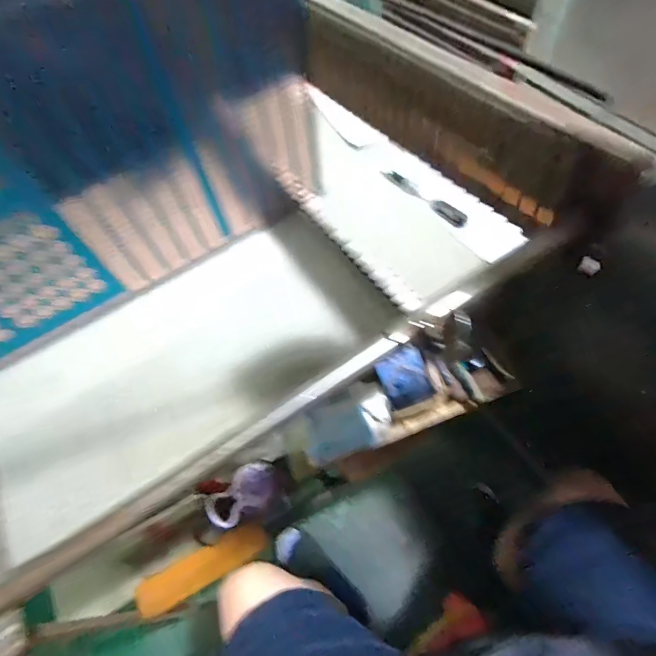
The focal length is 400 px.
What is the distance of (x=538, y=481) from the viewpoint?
30.72 inches

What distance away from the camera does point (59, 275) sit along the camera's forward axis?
0.406 metres

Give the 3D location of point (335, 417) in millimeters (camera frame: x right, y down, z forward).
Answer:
(11, 131, 586)

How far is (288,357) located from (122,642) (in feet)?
3.102

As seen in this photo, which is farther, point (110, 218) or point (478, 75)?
point (110, 218)

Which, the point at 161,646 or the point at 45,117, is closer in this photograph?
the point at 45,117

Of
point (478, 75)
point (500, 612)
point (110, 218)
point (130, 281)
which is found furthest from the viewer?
point (500, 612)

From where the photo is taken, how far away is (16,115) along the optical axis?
0.312m

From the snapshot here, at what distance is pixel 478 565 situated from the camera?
0.873 m

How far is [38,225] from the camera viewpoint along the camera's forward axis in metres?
0.360

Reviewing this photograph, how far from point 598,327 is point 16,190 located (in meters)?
0.730

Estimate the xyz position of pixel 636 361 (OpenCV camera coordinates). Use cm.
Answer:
(44.1, 4.8, 57.3)

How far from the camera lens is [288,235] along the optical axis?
1.661 feet

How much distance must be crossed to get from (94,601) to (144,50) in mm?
868

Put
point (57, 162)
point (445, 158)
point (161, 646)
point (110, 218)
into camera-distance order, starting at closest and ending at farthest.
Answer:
point (445, 158) < point (57, 162) < point (110, 218) < point (161, 646)

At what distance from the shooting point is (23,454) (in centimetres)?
38.6

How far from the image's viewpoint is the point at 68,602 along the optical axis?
70.5 centimetres

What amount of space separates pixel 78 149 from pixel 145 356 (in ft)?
0.724

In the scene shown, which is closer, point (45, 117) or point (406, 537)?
point (45, 117)

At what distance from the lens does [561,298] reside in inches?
25.02

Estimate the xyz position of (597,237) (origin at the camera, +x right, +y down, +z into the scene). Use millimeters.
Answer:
(364, -122, 542)

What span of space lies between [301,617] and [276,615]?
3.5cm

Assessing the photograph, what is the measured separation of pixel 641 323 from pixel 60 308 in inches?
28.45
